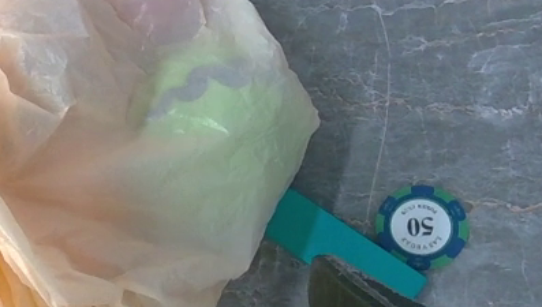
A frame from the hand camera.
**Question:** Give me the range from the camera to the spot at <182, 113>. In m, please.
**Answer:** Around 0.235 meters.

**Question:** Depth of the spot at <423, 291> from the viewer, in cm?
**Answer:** I'd estimate 28.3 centimeters.

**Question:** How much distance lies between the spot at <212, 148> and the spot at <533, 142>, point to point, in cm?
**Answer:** That's roughly 15.6 centimeters.

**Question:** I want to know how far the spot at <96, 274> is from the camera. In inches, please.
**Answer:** Somewhere near 7.6 inches.

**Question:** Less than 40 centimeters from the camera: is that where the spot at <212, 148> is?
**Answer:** Yep.

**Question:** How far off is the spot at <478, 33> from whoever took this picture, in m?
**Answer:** The depth is 0.319 meters.

